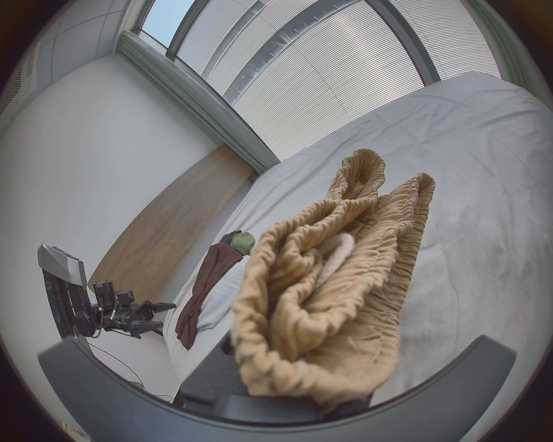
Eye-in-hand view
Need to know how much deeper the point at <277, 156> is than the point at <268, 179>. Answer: ~23.0 cm
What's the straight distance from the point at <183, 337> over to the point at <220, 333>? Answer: ~16.6 cm
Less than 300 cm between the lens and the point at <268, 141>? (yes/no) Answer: yes
